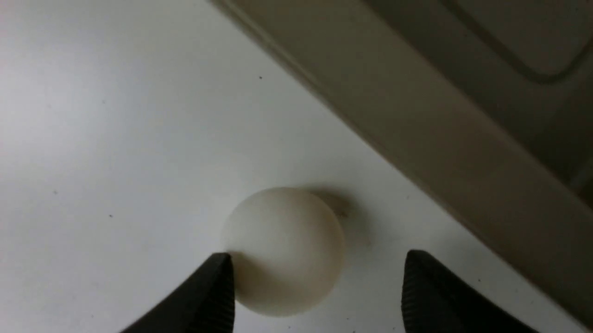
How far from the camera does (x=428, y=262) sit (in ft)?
0.338

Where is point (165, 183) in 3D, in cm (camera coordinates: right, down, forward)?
(-4.9, 0.5, 15.7)

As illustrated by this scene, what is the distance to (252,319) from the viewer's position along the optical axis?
0.528ft

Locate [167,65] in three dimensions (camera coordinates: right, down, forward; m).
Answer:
(-0.046, -0.038, 0.152)

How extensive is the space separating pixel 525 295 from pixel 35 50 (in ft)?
0.690

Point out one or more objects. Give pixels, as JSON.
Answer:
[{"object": "table tennis ball", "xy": [283, 250]}]

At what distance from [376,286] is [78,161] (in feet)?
0.401

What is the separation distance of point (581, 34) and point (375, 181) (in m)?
0.095

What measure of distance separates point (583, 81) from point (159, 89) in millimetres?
160

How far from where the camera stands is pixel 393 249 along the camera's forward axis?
0.166 m

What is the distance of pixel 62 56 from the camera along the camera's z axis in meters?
0.147

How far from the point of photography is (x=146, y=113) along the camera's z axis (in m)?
0.153

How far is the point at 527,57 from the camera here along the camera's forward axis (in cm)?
15.7

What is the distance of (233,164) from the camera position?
160 mm

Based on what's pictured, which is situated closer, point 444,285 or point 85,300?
point 444,285

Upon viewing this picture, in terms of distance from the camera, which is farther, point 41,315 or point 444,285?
point 41,315

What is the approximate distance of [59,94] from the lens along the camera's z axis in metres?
0.148
